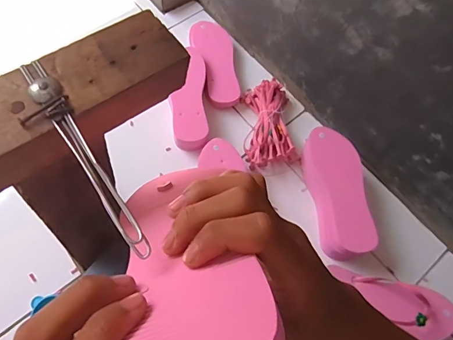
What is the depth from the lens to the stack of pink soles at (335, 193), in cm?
78.5
